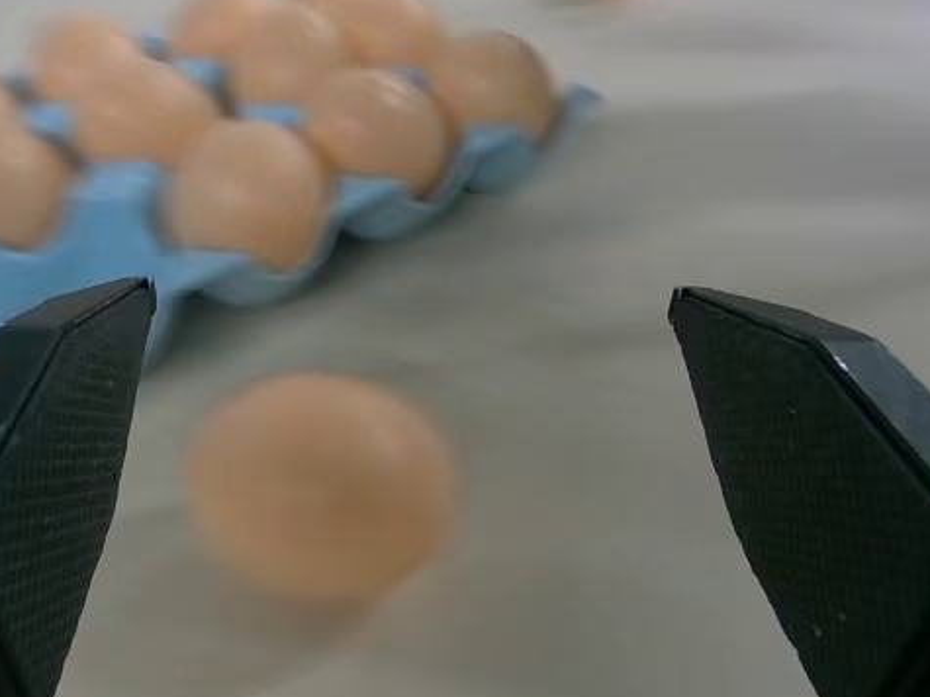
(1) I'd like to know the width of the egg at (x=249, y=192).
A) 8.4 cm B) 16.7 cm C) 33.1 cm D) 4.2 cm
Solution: D)
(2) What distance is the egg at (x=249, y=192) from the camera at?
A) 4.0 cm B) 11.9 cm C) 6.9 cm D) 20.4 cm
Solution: D)
